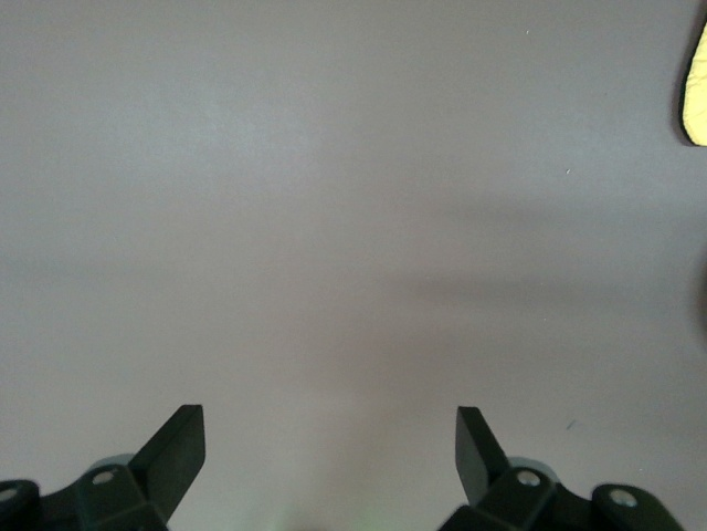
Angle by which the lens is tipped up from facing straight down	13°
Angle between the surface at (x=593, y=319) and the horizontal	0°
